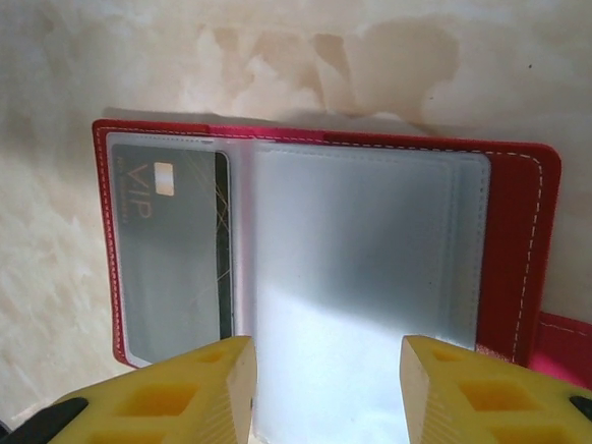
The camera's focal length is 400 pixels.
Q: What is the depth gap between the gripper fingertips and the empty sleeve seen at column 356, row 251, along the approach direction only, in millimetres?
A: 28 mm.
